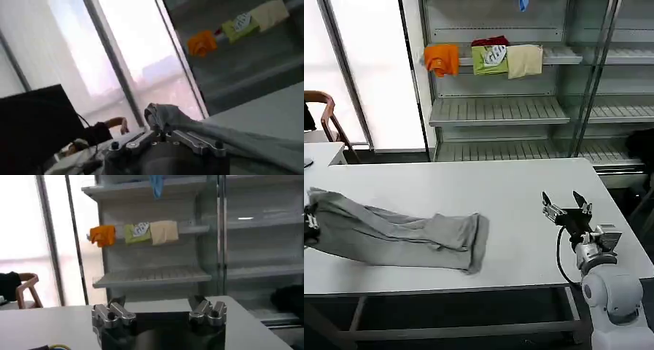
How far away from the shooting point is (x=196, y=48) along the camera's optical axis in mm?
1070

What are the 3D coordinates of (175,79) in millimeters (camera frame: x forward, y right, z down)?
(1691, 242, -106)

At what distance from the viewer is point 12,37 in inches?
77.17

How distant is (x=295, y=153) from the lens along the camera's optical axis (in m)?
0.28

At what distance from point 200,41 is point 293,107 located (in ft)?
2.40

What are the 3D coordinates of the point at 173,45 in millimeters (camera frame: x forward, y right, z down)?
(1618, 213, -460)

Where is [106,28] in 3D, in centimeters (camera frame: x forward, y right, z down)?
(176.9, -52.0, -69.3)

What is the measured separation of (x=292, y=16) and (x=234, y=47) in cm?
47.6

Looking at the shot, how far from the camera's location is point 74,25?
1830 millimetres

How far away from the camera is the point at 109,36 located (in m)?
1.78

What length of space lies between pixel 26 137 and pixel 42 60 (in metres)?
1.65

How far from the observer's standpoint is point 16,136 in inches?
24.53

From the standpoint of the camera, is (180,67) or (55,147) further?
(180,67)

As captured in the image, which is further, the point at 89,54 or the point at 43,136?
the point at 89,54

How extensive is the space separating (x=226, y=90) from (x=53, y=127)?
1064 millimetres

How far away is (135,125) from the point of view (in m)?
1.89

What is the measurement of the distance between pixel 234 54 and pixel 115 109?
139.7cm

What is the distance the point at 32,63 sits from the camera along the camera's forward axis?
196.9 cm

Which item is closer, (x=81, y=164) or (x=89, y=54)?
(x=81, y=164)

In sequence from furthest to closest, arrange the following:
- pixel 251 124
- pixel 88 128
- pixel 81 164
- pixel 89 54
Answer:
pixel 89 54 → pixel 88 128 → pixel 81 164 → pixel 251 124

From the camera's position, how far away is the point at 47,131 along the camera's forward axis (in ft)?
2.37

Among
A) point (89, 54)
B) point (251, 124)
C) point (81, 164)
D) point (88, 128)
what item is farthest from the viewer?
point (89, 54)

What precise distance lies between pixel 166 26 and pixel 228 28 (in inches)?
26.21
